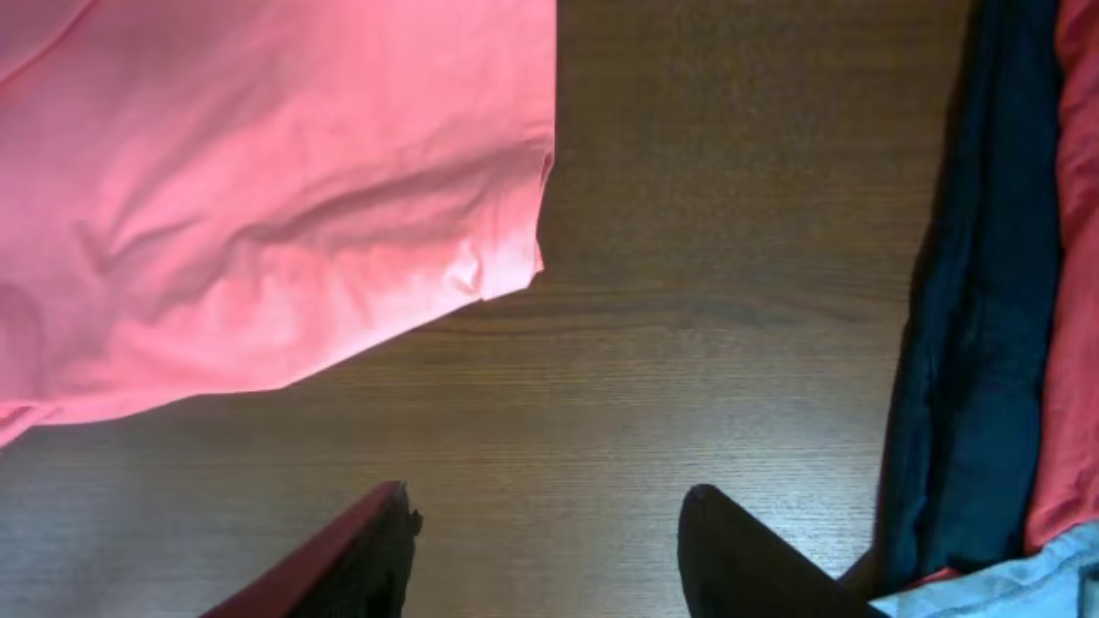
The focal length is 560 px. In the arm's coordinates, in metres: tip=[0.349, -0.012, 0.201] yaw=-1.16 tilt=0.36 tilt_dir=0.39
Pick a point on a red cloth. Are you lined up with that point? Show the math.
Red cloth: at (1067, 486)
Where the gripper would land: (543, 344)
Offset right in the picture ~ 0.271 m
Offset up in the picture ~ -0.070 m
Picture right, in the arm's axes = (cos(yaw), sin(yaw)) = (cos(-1.16), sin(-1.16)) = (0.399, -0.917)
Picture up, in the arm's axes = (-sin(yaw), cos(yaw)) = (0.917, 0.399)
Move = offset right * picture right + offset up * picture up = 0.271 * (0.399, -0.917) + (-0.070) * (0.917, 0.399) = (0.044, -0.276) m
Target = tip + move = (0.349, -0.012) + (0.044, -0.276) = (0.393, -0.288) m
Distance to move = sqrt(0.044**2 + (-0.276)**2) = 0.279 m
Lined up (within 0.02 m)? 0.279 >= 0.02, so no
